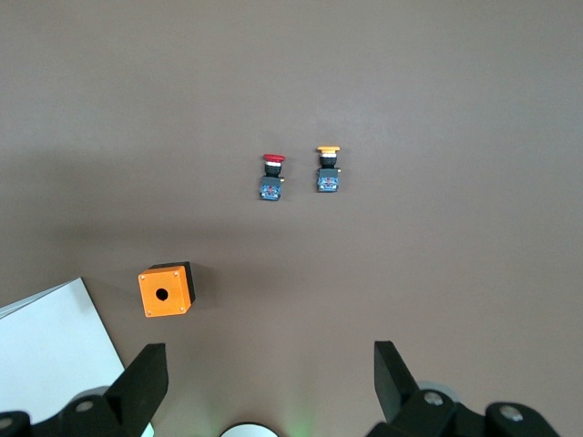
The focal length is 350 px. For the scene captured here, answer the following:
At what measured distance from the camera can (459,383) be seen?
69.0 cm

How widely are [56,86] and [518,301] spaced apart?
0.930 metres

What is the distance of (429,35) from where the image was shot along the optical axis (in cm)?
59.1

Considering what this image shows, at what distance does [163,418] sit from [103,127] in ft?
1.896

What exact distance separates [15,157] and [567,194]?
998mm

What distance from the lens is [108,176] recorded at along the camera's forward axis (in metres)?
0.635

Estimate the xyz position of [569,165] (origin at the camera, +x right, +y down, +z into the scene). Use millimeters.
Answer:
(492, -97, 621)

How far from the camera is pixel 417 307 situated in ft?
2.185

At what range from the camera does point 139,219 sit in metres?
0.646

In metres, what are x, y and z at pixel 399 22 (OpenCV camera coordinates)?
(0.178, -0.333, 0.588)

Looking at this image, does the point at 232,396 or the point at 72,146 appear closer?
the point at 72,146

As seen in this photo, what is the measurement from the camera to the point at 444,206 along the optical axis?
636mm

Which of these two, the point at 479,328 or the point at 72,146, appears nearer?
the point at 72,146

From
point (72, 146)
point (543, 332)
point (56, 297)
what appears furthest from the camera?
point (543, 332)

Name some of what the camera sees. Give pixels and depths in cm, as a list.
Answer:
- button (271, 177): 61.0 cm

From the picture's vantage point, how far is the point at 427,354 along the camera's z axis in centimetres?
68.1

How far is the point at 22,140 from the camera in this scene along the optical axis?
24.65 inches

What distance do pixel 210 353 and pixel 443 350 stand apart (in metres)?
0.451
